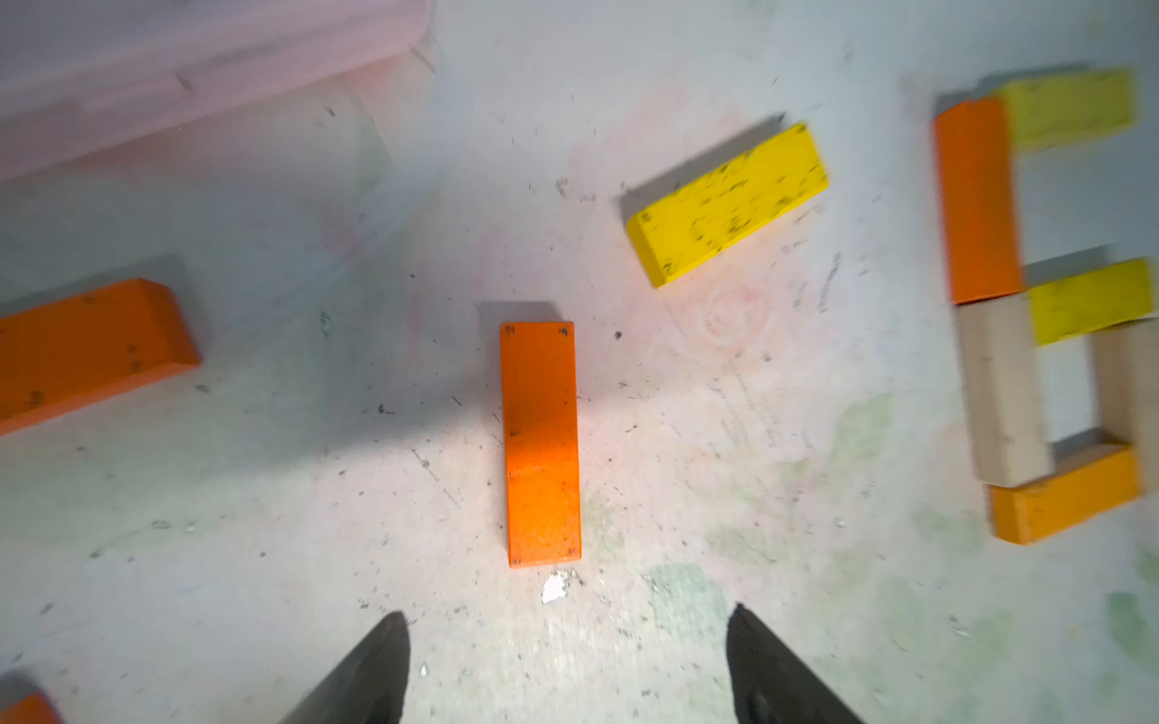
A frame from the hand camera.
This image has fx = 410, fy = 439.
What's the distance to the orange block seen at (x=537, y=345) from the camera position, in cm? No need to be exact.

around 15 centimetres

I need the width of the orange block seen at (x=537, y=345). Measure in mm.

around 27 millimetres

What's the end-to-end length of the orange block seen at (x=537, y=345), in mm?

around 85 millimetres

